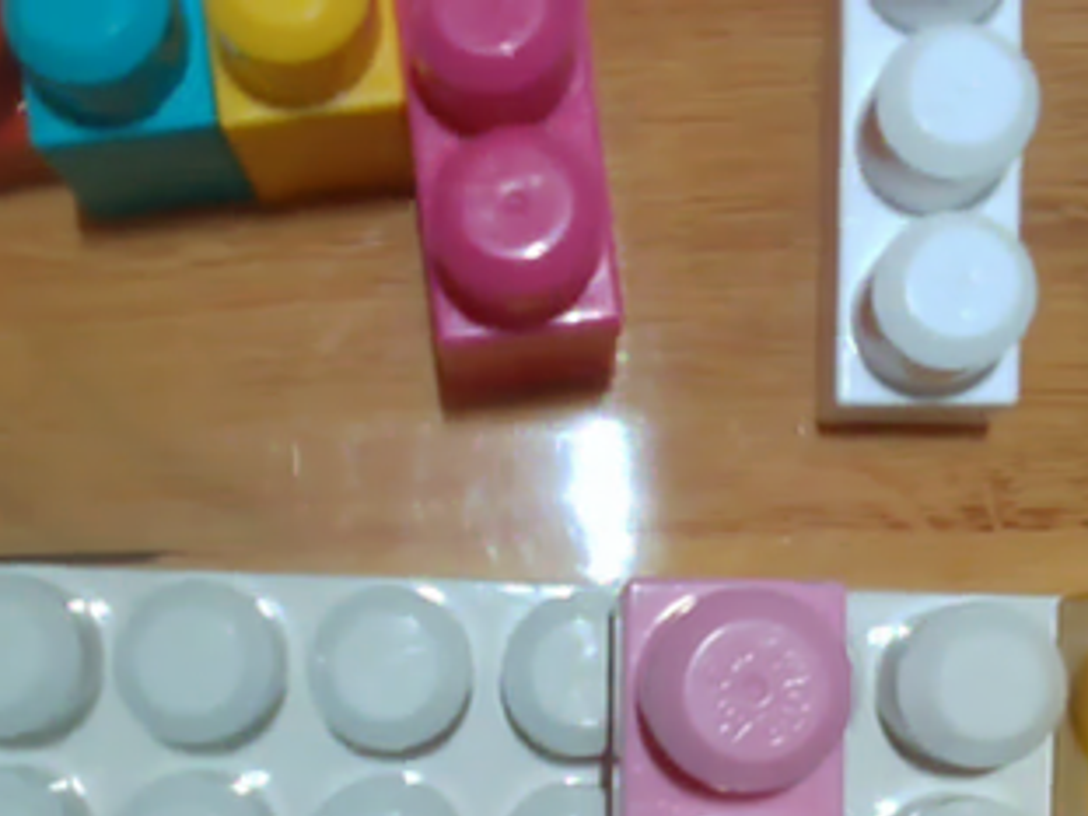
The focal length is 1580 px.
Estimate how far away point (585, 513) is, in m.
0.293
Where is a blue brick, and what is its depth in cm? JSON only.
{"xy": [120, 89], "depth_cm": 24.7}
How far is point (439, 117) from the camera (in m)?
0.253
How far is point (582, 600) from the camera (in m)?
0.261
